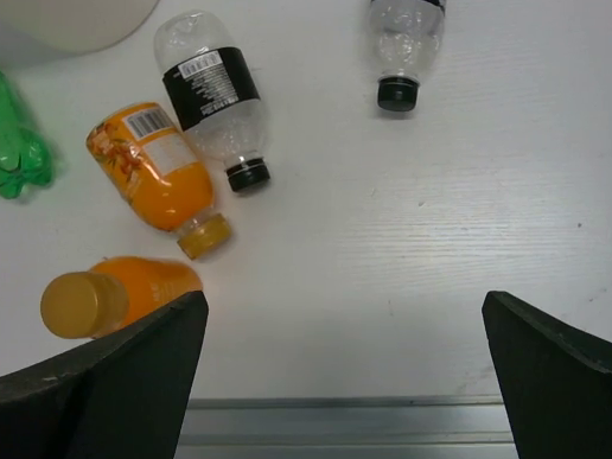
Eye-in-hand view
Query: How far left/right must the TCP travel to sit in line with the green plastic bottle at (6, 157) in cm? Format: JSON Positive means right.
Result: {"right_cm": -26.4}
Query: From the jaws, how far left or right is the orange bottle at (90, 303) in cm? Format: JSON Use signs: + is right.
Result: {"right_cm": -14.6}
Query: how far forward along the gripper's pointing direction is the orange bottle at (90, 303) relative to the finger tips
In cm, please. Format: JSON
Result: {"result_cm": 6.6}
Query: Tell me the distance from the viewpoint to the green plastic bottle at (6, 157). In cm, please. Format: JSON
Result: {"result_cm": 36.1}
